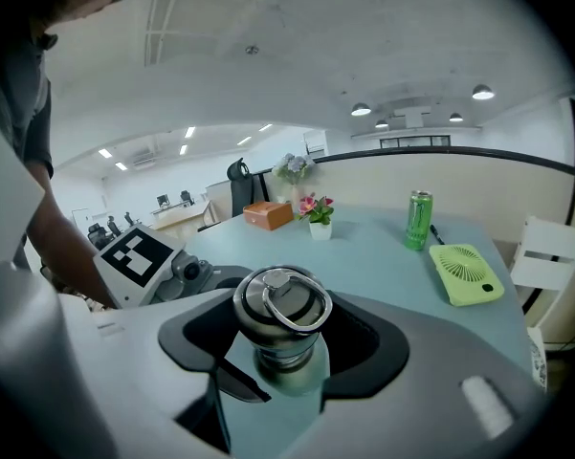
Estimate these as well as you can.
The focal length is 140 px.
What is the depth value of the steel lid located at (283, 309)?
0.08 meters.
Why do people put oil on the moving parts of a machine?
Oil reduces friction, so the parts move smoothly and wear out more slowly.
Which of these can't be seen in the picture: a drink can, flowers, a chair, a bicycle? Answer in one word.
Bicycle
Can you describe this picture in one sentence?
A gripper is around a metal bottle with a ring on its lid, above a pale blue-green table with a green can, a green fan-like device, a small potted flower and an orange-brown box, in a bright white room.
